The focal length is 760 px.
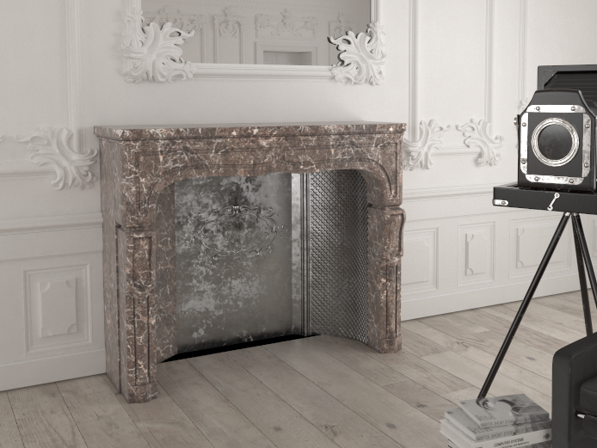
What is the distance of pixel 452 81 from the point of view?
15.3 feet

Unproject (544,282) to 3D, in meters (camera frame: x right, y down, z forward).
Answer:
(1.69, 0.40, 5.20)

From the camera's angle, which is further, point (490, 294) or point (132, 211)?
point (490, 294)

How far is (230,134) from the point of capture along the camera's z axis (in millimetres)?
3555

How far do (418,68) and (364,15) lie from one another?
0.47 metres

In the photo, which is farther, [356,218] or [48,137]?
[356,218]

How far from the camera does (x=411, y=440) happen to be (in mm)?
3128

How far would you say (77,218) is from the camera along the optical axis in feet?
12.3

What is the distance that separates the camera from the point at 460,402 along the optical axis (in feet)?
8.46

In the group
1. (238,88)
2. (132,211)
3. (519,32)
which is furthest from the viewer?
(519,32)

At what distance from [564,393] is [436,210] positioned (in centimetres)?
242

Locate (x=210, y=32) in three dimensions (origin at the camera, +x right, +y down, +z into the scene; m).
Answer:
(-0.46, -1.00, 3.93)

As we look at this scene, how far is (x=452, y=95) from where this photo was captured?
467 centimetres

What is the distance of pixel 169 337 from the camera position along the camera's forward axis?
164 inches

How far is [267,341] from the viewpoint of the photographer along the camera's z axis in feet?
14.4

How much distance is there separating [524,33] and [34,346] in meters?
3.45

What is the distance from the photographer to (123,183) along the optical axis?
341cm

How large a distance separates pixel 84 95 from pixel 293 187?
128cm

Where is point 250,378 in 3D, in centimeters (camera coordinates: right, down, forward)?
(-23, 76, 384)

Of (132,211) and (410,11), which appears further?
(410,11)

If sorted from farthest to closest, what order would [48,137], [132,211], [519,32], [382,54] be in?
[519,32]
[382,54]
[48,137]
[132,211]

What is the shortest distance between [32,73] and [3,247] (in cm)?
82

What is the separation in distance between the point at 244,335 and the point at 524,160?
6.76 ft
